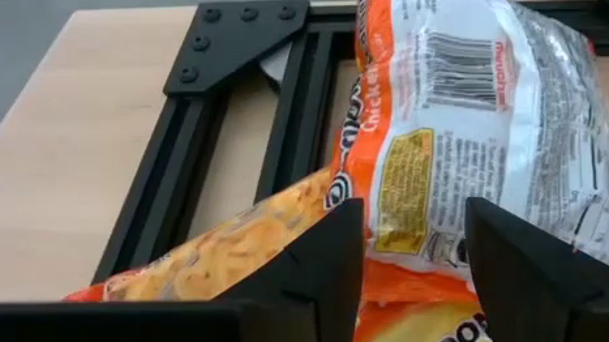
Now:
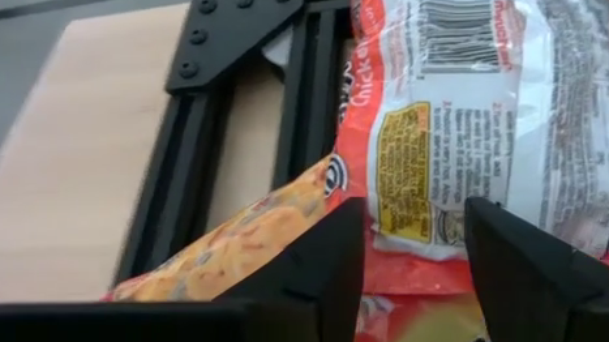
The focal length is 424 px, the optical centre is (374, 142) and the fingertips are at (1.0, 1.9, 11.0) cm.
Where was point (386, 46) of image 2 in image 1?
[395, 74]
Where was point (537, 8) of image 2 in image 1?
[531, 55]
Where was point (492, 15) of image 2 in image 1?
[493, 55]
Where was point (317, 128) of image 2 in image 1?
[305, 142]
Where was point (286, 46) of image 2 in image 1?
[283, 61]
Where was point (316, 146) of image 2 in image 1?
[303, 159]
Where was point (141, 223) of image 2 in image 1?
[128, 222]
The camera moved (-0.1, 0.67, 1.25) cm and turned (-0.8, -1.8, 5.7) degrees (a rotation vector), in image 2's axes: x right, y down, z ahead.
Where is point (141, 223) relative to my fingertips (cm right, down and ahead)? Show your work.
Match in image 1: (128, 222)
Lens distortion: small
Without the rotation = (128, 222) rotated by (0.8, 1.8, -5.7) degrees = (155, 237)
Disparity in x = 155 − 141 = 14 px
Pixels from centre = 155 − 374 = -219 px
Depth = (focal length × move right − pixels from centre × move ahead) ÷ disparity = (424 × (-0.1) − (-219) × 1.25) ÷ 14 = (-42.4 − (-273.75)) ÷ 14 = 231.35 ÷ 14 = 16.5 cm
Right of the camera = (x − centre x) × depth ÷ focal length = (141 − 374) × 16.5 ÷ 424 = -9.1 cm
Down from the camera = (y − centre y) × depth ÷ focal length = (223 − 142) × 16.5 ÷ 424 = 3.2 cm
Offset = (right, down, depth) − fingertips = (-9.1, 3.2, 16.5) − (1.0, 1.9, 11.0) = (-10.1, 1.3, 5.5) cm
If I closed now, would that point be between the fingertips? no
